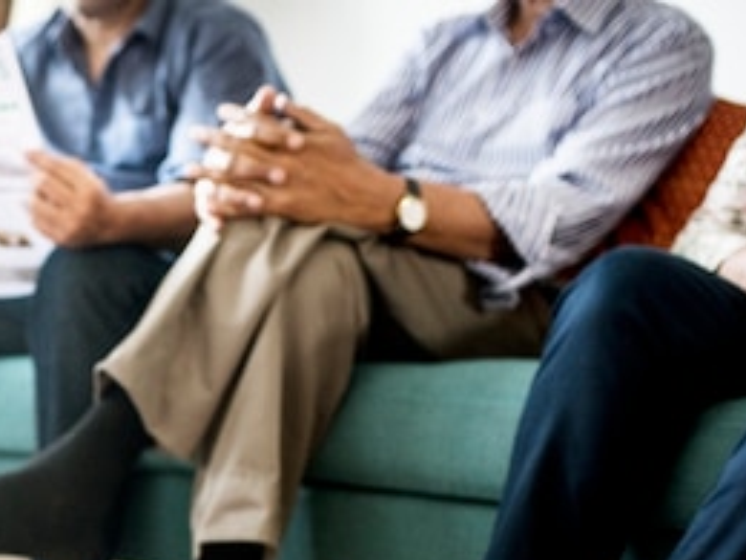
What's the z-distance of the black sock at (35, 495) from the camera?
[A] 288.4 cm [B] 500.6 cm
A

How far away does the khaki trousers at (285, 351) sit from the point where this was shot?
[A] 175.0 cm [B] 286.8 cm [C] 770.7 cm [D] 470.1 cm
B

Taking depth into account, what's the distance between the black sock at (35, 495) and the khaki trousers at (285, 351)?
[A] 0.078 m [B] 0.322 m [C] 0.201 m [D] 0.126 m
B

